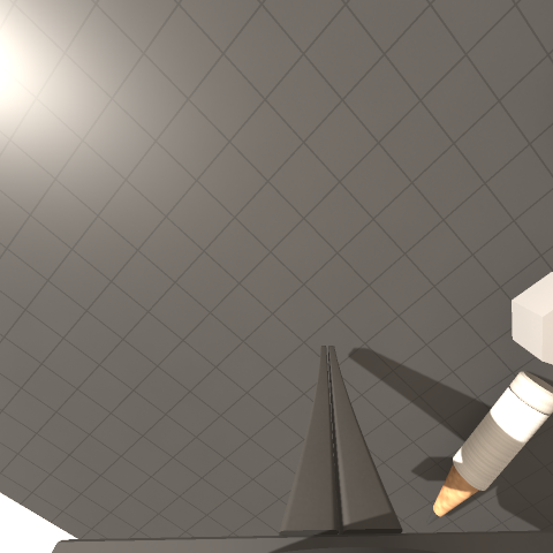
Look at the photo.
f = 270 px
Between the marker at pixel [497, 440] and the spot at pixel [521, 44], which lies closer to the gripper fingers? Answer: marker at pixel [497, 440]
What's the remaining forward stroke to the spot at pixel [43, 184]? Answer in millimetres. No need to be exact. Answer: 33
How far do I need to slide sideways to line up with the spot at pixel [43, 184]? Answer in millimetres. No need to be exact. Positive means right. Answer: -109
